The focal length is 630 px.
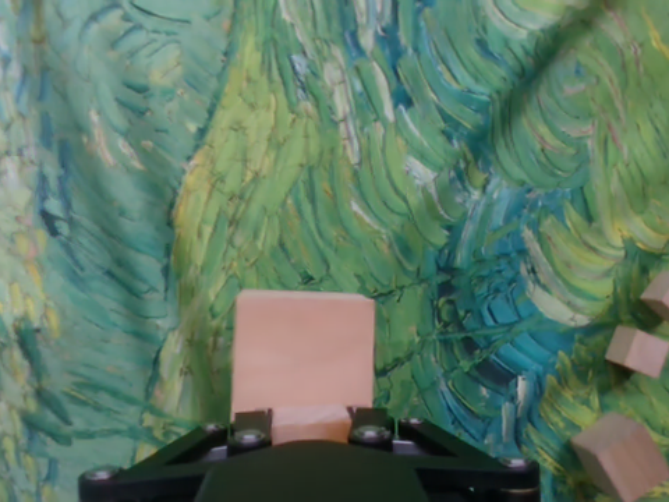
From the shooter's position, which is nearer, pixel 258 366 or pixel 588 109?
pixel 258 366

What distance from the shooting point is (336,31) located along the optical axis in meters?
0.33

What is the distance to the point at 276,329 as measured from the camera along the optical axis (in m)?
0.27

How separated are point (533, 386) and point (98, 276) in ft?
0.77

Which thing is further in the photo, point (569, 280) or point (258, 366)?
point (569, 280)

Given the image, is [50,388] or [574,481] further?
[574,481]

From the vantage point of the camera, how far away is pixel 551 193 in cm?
34.5

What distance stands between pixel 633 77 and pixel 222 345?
0.27 metres

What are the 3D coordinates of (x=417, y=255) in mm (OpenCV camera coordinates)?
(44, 3, 337)

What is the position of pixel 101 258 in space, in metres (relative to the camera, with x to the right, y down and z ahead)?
(-0.118, 0.004, 0.317)

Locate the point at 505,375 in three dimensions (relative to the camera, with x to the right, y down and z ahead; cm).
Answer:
(9.1, 6.7, 34.0)

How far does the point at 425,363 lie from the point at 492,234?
78mm

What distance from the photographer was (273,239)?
0.33m

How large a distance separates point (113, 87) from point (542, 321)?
25.6 cm

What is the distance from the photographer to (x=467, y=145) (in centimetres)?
33.4

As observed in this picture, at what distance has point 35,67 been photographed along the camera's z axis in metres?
0.31

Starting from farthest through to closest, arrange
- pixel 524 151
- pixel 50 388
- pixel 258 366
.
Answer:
pixel 524 151
pixel 50 388
pixel 258 366

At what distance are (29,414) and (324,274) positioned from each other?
16.4 cm

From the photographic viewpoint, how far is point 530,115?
343mm

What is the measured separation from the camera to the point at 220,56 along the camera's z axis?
32.6cm

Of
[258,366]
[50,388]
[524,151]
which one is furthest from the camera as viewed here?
[524,151]

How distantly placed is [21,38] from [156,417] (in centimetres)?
20.2

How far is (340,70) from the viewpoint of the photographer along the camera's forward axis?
33.3 cm
